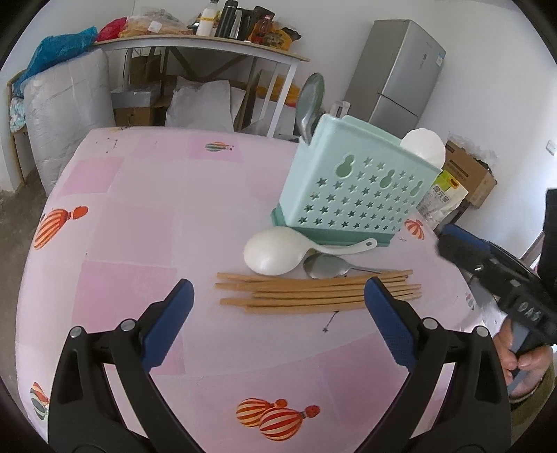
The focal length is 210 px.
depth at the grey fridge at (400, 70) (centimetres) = 132.2
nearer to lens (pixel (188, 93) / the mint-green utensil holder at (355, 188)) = mint-green utensil holder at (355, 188)
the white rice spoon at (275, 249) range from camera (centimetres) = 19.8
